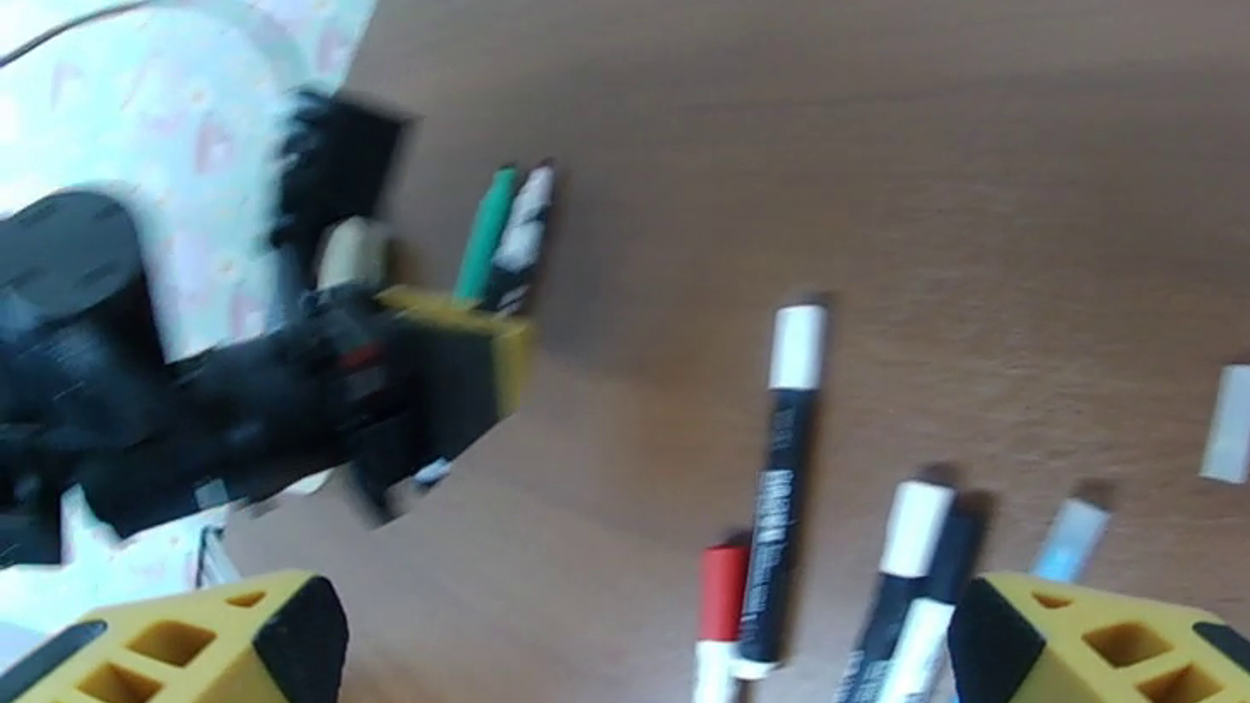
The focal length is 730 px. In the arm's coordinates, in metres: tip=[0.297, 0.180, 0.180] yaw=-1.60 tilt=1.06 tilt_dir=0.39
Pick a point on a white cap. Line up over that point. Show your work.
White cap: at (1233, 423)
Going straight down, the gripper lands at: (966, 567)
Offset right in the image ≈ 0.101 m
Offset up in the image ≈ 0.027 m
Image right, in the arm's axes = (cos(yaw), sin(yaw)) = (cos(-1.60), sin(-1.60)) = (-0.029, -1.000)
Image up, in the arm's axes = (-sin(yaw), cos(yaw)) = (1.000, -0.029)
Move = offset right × image right + offset up × image up = 0.101 × (-0.029, -1.000) + 0.027 × (1.000, -0.029) = (0.024, -0.102) m
Goal = tip + move = (0.297, 0.180) + (0.024, -0.102) = (0.321, 0.078) m
Distance to move = √(0.024² + (-0.102)²) = 0.105 m
Already lined up (within 0.02 m)? 0.105 ≥ 0.02, so no
